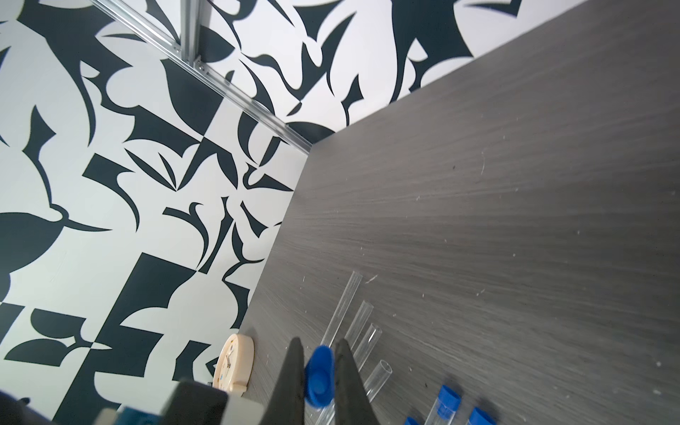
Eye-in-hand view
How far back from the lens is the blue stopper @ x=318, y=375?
0.07m.
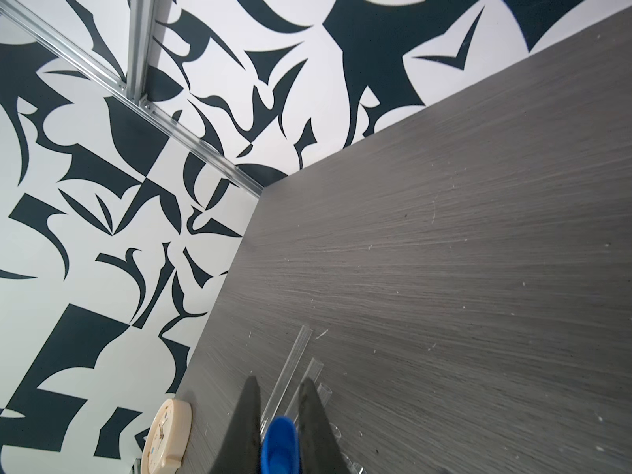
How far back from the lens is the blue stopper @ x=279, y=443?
0.06m.
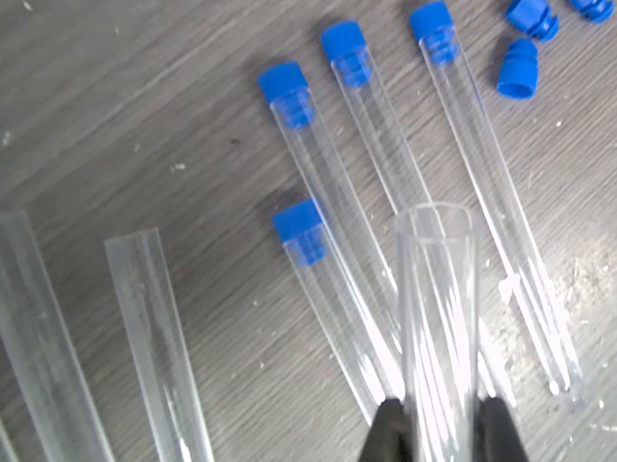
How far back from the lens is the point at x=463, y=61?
0.17m.
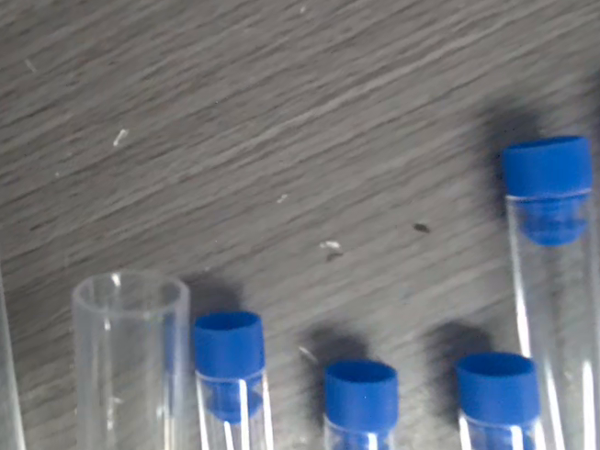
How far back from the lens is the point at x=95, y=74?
0.13m.
